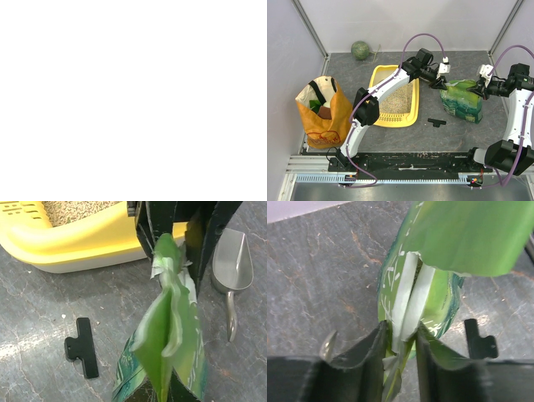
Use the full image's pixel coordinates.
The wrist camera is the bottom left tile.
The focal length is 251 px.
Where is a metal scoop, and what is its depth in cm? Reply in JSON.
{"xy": [232, 266], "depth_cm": 50.0}
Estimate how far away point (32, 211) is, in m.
0.360
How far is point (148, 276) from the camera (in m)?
0.464
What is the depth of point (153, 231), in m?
0.188
